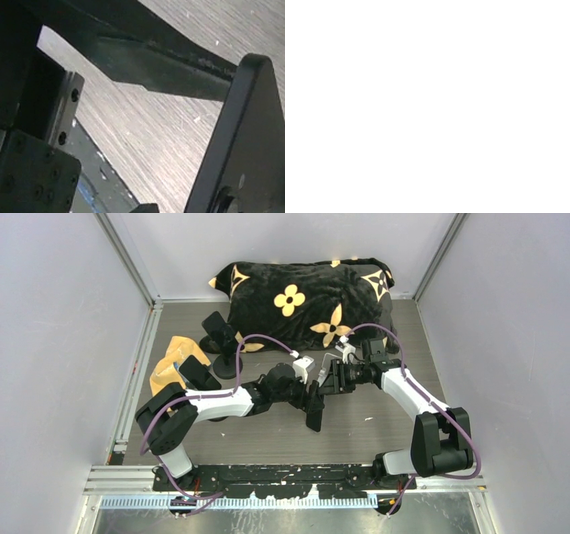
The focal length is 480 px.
Checking the point at x=261, y=204 against the point at x=127, y=119, the farther from the camera turns out to be the point at x=127, y=119.
Checking the point at x=161, y=76 against the point at x=66, y=2, the farther from the camera turns out to be the point at x=161, y=76.
Checking the point at x=241, y=111 against the point at x=58, y=205, the farther from the camera turns out to be the point at x=58, y=205.
The camera is separated from the point at x=79, y=43 by 18.7 cm.
The distance separating the point at x=127, y=119 and the point at x=66, y=2 is roughly 26.8 cm.
